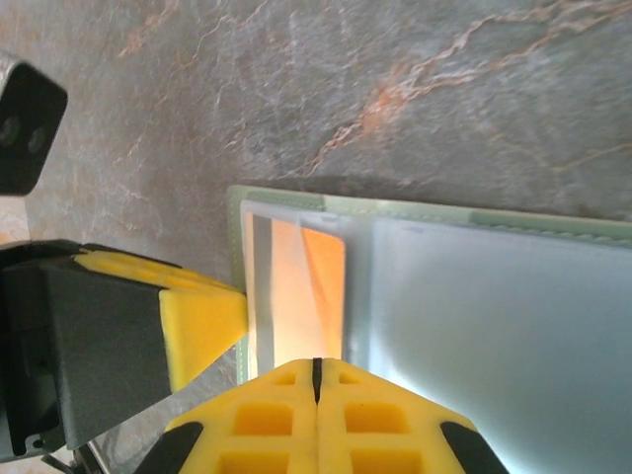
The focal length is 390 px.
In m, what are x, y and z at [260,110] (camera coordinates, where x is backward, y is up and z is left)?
(-0.139, 0.044, 0.022)

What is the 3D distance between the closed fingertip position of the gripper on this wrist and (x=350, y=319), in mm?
30

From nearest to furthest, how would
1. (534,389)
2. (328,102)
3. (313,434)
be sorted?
1. (313,434)
2. (534,389)
3. (328,102)

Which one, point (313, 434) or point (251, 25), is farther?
point (251, 25)

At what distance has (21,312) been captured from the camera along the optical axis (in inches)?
4.58

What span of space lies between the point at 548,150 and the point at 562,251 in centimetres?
2.1

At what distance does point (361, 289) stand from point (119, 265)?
8.8cm

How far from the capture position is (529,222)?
0.082m

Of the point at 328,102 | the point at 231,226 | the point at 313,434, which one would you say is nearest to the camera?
the point at 313,434

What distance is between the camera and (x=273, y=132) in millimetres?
136

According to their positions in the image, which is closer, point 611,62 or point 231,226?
point 611,62

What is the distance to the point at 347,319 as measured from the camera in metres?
0.122

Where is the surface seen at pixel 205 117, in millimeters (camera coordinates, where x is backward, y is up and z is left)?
(-165, 50, 49)

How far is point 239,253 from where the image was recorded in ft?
0.527

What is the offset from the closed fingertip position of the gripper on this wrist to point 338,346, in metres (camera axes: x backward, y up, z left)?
(-0.033, -0.002, -0.006)

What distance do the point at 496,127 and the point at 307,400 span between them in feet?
0.226

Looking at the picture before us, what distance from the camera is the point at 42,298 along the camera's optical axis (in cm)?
11.6

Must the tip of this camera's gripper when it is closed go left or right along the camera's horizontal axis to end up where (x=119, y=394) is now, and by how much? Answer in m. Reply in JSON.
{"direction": "left", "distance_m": 0.064}

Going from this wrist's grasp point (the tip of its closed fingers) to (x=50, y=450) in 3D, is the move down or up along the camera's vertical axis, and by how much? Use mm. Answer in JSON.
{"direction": "down", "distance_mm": 35}

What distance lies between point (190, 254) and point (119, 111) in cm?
10.5

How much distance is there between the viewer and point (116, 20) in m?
0.213

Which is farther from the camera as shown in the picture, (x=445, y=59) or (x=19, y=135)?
(x=19, y=135)

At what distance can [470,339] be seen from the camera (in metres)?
0.094

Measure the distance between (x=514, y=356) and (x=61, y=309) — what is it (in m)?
0.126

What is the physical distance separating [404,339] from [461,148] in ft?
0.174

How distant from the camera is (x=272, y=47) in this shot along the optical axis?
0.129 meters

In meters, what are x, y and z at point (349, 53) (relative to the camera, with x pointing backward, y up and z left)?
(-0.108, 0.051, -0.008)
